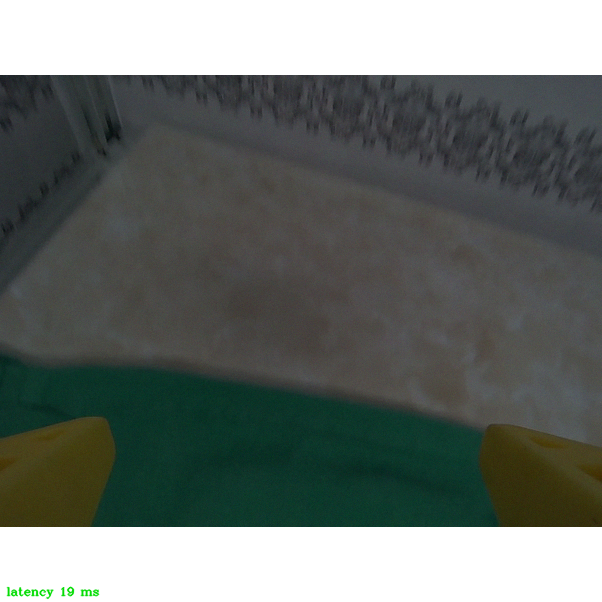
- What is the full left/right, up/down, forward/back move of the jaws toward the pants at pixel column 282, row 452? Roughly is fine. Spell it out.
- zero inches to the left, five inches down, four inches forward
